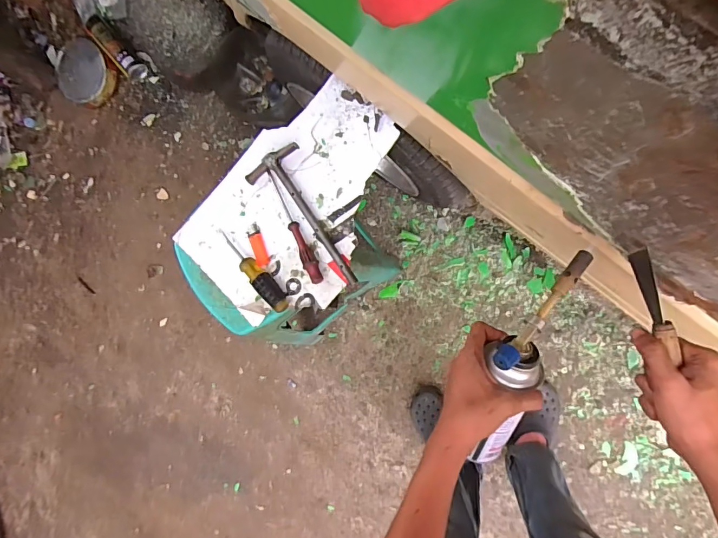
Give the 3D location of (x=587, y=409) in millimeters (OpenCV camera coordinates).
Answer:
(562, 347, 1059)

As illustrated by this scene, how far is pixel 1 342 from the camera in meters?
1.362

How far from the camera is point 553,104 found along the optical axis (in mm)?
306

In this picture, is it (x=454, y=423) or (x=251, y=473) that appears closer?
(x=454, y=423)

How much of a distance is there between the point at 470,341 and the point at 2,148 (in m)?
1.642

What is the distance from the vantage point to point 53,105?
52.83 inches

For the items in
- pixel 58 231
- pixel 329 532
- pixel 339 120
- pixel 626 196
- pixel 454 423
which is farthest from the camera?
pixel 58 231

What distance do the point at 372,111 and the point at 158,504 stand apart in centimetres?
129.8

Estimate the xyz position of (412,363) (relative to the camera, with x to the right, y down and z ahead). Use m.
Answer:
(0.144, 0.253, 1.153)

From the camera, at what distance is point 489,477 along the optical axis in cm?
109.9

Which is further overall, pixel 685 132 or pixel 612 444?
pixel 612 444

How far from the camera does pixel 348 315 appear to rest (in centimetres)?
117.9

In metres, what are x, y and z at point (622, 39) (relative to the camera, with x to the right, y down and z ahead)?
(0.132, -0.115, 0.216)

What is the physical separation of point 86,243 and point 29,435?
2.064 feet

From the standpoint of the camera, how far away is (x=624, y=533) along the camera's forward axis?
104.0 centimetres

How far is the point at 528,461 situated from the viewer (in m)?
0.921

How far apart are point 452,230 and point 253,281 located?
0.610 meters

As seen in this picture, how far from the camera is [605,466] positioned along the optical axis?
1044 mm

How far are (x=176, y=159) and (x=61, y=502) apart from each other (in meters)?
1.126

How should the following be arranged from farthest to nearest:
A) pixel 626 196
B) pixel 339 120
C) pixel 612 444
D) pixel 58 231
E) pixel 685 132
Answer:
pixel 58 231 → pixel 612 444 → pixel 339 120 → pixel 626 196 → pixel 685 132

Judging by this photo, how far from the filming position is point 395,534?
378 mm

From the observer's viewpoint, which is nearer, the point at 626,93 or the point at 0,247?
the point at 626,93

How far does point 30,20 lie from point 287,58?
3.778ft
